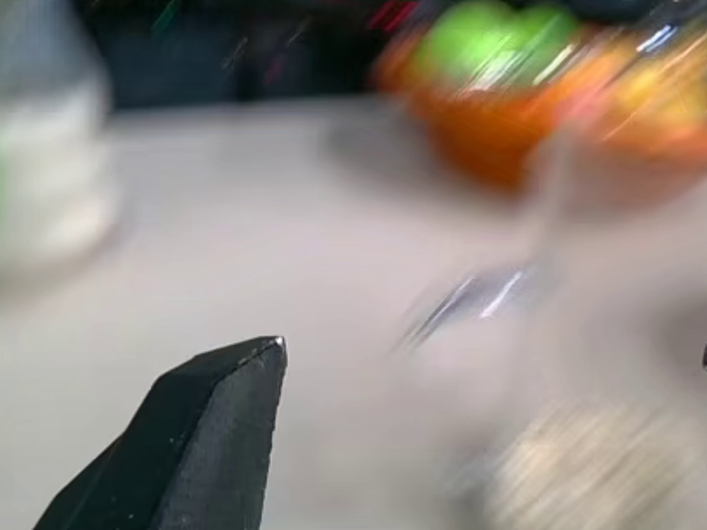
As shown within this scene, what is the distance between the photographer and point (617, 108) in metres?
0.381

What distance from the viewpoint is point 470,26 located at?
1.559 ft

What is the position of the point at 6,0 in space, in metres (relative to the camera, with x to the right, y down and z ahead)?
(-0.124, -0.095, 0.265)

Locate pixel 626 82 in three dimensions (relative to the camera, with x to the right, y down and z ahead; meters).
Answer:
(0.159, -0.106, 0.386)

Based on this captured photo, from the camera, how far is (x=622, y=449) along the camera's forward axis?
0.197m

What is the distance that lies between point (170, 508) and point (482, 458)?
0.160 m

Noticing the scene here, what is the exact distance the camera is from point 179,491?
6.4 centimetres

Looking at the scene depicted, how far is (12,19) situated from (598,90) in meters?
0.291

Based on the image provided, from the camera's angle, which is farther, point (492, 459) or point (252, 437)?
point (492, 459)

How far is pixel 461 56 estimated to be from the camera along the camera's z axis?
18.14 inches

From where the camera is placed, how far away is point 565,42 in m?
0.423

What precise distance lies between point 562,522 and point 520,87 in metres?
0.295

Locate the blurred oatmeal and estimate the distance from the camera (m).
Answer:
[583, 491], 0.190 m

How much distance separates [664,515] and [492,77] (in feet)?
1.035

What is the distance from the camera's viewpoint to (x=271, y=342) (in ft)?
0.329

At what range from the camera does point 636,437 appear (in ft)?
0.656
